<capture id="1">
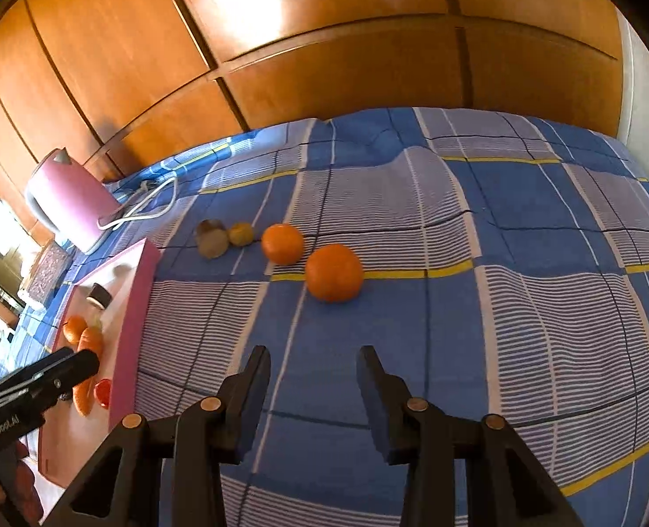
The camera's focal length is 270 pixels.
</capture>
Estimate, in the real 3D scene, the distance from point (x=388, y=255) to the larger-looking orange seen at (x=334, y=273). They're about 55mm apart.
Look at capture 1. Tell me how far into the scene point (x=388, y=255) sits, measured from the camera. Roughly 208mm.
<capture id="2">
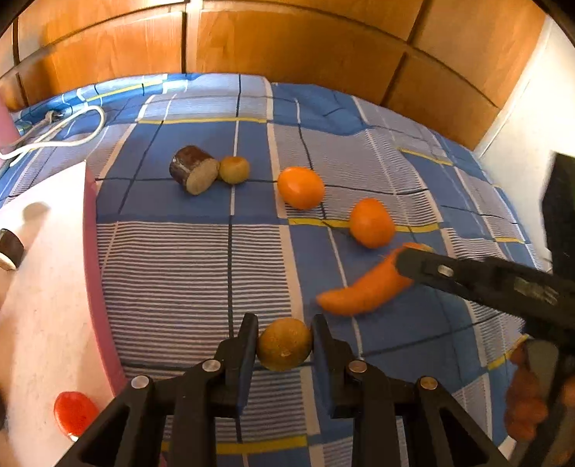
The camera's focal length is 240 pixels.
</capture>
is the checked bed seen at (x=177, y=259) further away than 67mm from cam yes
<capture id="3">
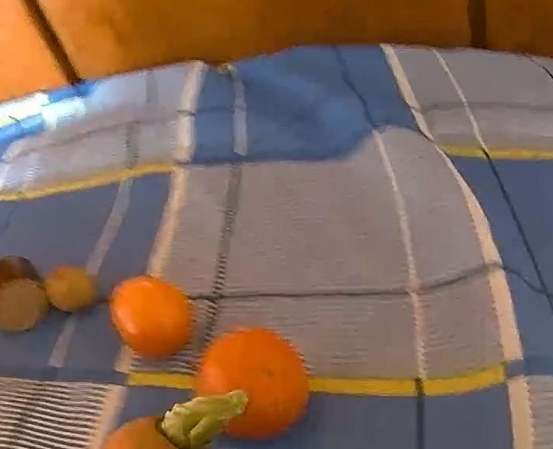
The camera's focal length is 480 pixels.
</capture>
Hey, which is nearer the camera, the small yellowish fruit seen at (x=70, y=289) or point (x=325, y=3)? The small yellowish fruit seen at (x=70, y=289), it seems.
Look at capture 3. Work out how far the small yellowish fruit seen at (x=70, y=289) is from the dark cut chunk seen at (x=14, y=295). About 31mm, straight-line.
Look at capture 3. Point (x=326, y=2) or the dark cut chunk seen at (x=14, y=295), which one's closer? The dark cut chunk seen at (x=14, y=295), by the look of it.
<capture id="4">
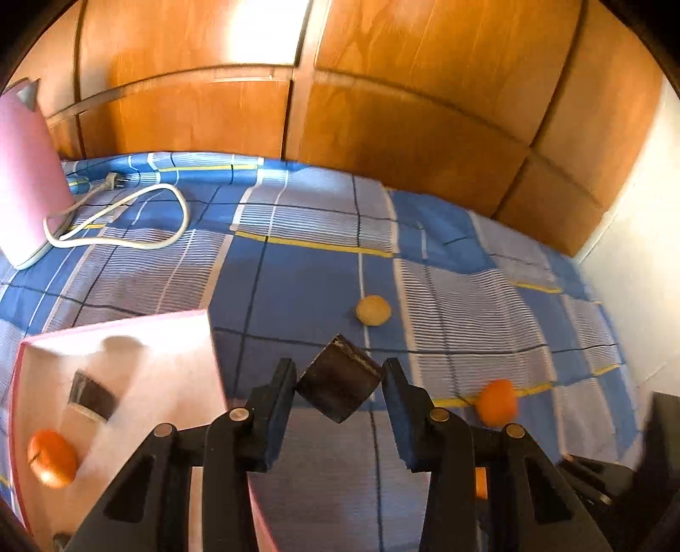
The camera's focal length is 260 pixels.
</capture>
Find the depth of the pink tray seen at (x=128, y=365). It's roughly 137mm from the lens.
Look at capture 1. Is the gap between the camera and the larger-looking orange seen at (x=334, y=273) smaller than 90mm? no
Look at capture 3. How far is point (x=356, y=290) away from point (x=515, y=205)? About 113mm, straight-line.
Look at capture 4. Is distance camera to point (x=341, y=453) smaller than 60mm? no
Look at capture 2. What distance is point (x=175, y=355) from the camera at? Approximately 109mm.
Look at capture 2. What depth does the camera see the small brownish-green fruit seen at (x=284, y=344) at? Estimated at 100mm.
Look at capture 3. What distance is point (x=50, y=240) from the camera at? Roughly 286mm from the viewpoint.
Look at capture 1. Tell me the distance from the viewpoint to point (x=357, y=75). Looks like 344mm.
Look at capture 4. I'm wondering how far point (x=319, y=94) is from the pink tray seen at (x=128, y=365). They're about 358mm apart.
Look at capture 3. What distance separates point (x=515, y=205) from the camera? Approximately 247mm.
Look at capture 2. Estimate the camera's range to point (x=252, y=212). 187mm.
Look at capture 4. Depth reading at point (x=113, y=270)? It's about 185mm away.
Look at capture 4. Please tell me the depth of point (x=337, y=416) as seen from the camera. I'd say 111mm.
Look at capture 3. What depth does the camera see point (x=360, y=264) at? It's roughly 230mm from the lens.
